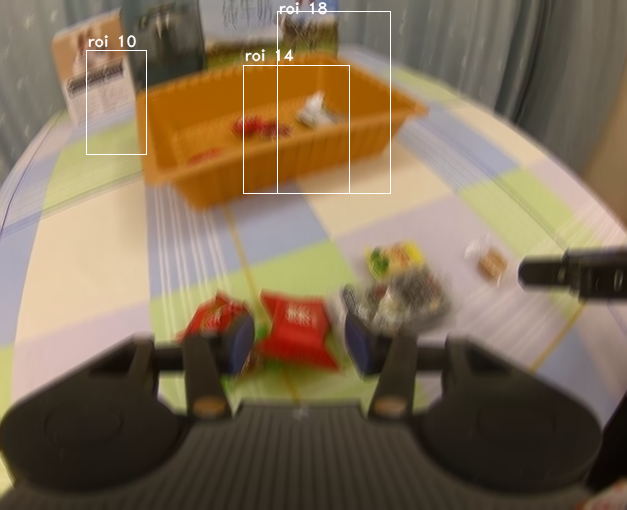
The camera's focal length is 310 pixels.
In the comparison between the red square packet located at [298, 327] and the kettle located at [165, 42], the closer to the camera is the red square packet.
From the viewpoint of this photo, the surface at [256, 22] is 44.1 cm away.
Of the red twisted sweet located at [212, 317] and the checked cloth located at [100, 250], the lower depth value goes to the red twisted sweet.
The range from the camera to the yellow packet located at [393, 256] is 21.9 cm.
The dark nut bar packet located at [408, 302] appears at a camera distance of 18.4 cm.
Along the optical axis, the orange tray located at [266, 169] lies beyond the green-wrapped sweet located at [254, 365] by 8.4 cm.
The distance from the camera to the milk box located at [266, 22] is 44.8 cm.
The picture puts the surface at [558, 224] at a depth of 26.2 cm.
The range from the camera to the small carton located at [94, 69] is 35.9 cm.
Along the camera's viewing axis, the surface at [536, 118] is 99.2 cm out.
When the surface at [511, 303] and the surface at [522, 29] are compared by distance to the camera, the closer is the surface at [511, 303].
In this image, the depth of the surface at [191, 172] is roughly 20.0 cm.
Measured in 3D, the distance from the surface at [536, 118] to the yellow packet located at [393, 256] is 133.8 cm.
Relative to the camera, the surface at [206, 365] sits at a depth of 7.6 cm.
